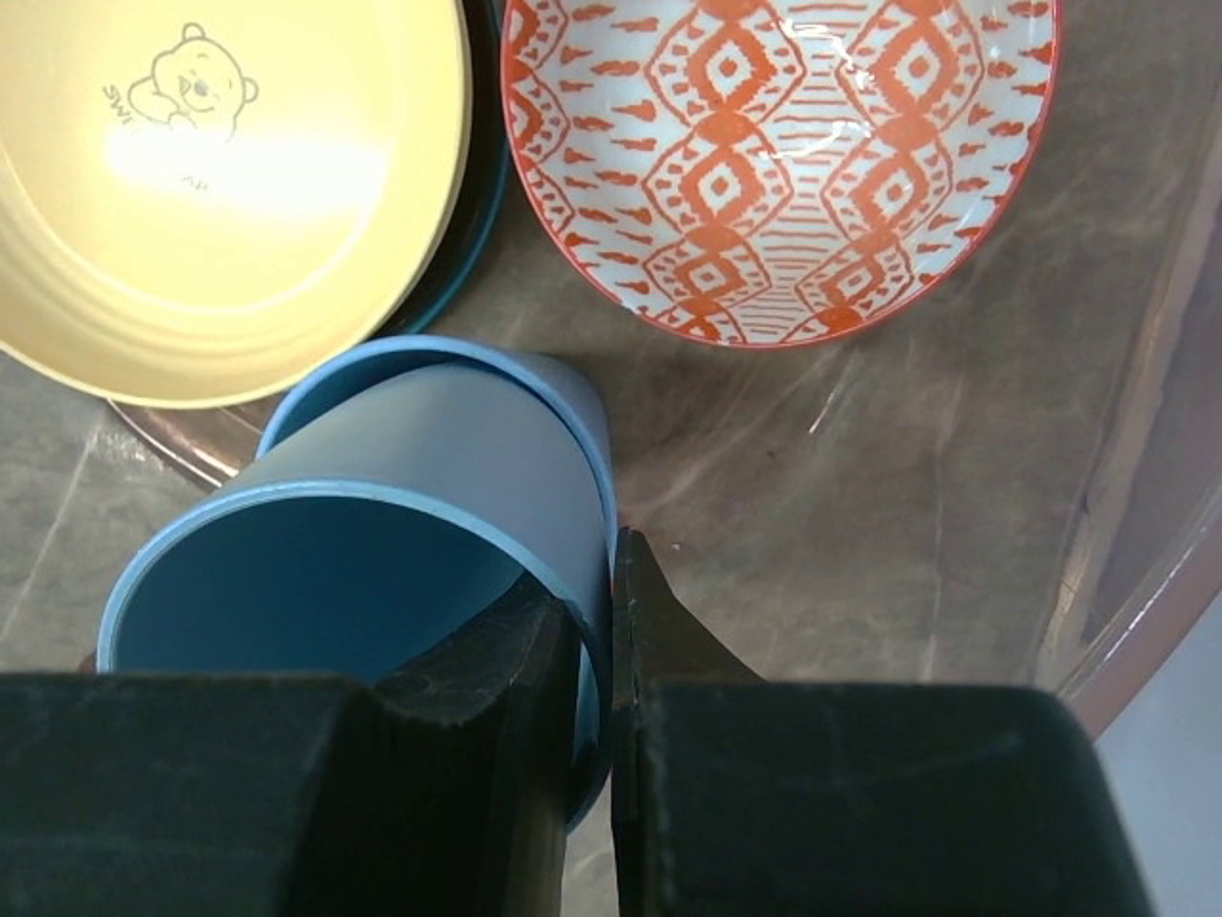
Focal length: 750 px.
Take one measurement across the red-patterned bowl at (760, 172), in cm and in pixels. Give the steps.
Real size ~ 11.2 cm
Opposite edges: (522, 173), (1022, 173)
Apparent size = 1022 - 522 = 500 px
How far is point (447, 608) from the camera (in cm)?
18.4
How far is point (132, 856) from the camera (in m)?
0.03
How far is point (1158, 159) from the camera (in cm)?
26.7
